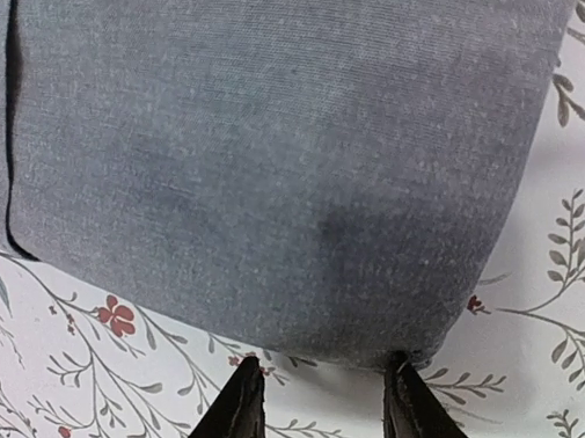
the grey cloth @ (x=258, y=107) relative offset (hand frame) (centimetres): 1.2 left, 6.8 up, 0.5 forward
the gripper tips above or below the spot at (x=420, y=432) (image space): above
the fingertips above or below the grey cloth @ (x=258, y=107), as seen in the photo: below
